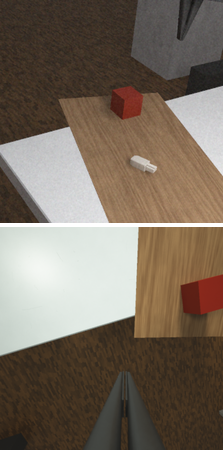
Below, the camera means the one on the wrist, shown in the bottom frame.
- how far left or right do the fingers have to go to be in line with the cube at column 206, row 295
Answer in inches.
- 4.3 in to the right
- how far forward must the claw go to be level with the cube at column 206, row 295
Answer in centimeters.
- 9.8 cm
